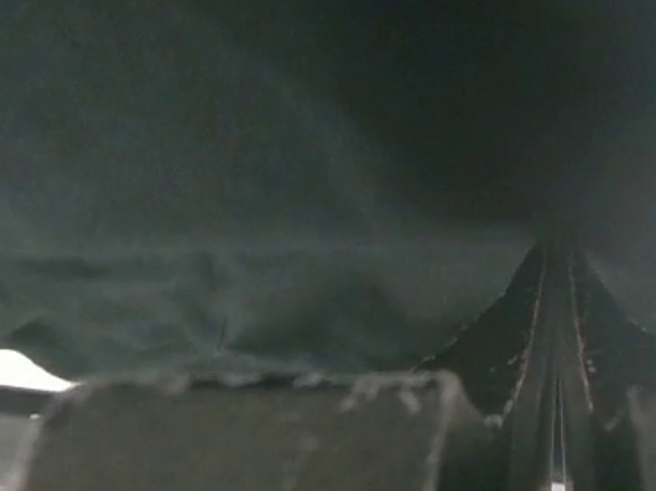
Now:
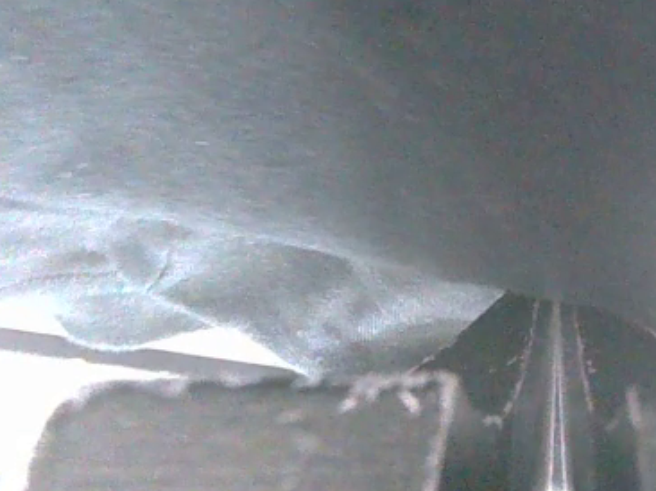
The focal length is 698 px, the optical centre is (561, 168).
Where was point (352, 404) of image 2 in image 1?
on the gripper
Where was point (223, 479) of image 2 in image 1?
on the gripper
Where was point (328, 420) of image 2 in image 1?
on the gripper
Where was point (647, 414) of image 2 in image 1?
on the gripper
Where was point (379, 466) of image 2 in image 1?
on the gripper
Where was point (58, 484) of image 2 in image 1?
on the gripper
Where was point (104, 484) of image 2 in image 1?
on the gripper
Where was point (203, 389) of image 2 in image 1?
on the gripper
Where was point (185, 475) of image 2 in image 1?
on the gripper
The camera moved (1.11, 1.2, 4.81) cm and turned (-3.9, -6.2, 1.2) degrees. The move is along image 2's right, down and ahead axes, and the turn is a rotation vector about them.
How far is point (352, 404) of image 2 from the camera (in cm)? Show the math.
In image 1: it moves with the camera, so can't triangulate
Estimated depth ≈ 3.2 cm
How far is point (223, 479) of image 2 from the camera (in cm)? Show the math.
In image 1: it moves with the camera, so can't triangulate
Estimated depth ≈ 3.0 cm
